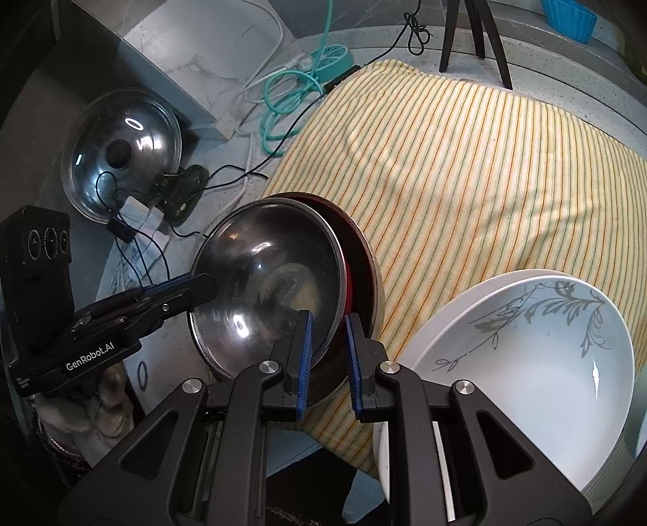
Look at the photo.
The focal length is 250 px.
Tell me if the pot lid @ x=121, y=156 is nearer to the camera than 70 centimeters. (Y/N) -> Y
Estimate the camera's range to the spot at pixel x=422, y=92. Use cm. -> ~23.8 centimeters
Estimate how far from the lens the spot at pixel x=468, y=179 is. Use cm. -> ~18.4 centimeters
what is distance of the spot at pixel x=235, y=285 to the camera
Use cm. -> ~17.7 centimeters
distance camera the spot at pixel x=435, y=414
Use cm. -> ~6.4 centimeters
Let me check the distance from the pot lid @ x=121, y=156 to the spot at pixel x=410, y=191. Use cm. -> ~52.8 centimeters
